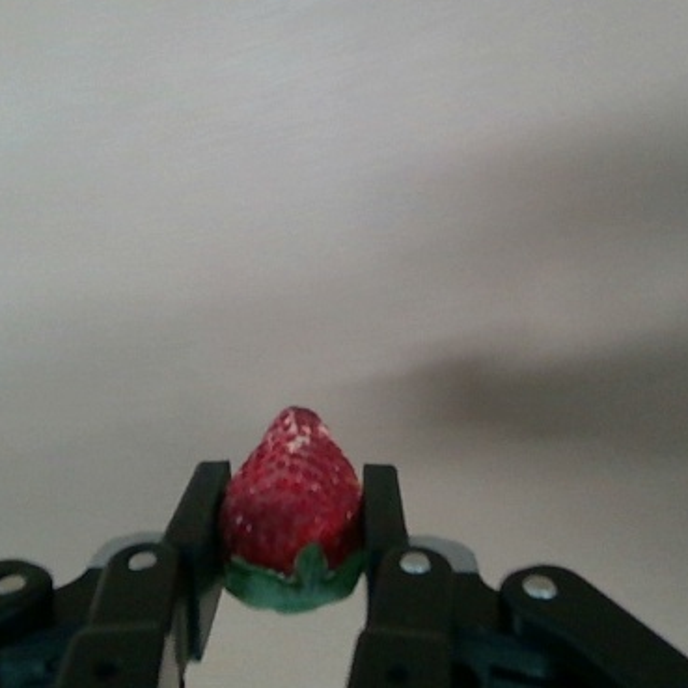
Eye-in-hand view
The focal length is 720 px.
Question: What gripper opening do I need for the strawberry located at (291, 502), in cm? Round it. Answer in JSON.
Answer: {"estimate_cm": 3}

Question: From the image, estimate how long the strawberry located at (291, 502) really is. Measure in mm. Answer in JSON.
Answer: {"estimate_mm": 39}

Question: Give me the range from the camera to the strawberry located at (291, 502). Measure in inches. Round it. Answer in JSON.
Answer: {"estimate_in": 5}

